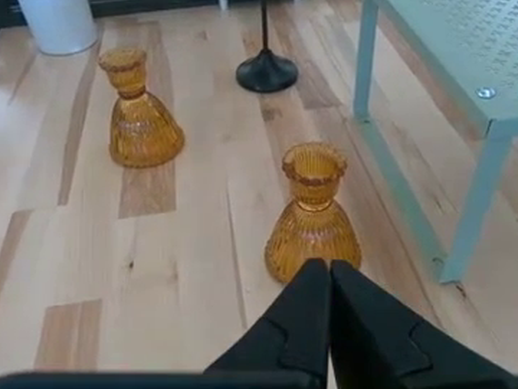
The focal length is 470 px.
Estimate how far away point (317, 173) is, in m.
0.274
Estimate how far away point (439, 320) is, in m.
0.302
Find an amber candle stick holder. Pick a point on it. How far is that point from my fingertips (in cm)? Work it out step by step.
Where the fingertips would meet: pixel (329, 279), depth ≈ 10.9 cm
Amber candle stick holder: pixel (147, 136), depth ≈ 41.1 cm
Forward = object depth - fingertip depth = 41.1 - 10.9 = 30.2 cm
Right of the fingertips ≈ -13.0 cm
Down from the fingertips ≈ -7.4 cm
Straight-line distance = √(forward² + right² + down²) = √(30.2² + (-13.0)² + (-7.4)²) = 33.7 cm
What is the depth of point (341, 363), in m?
0.088
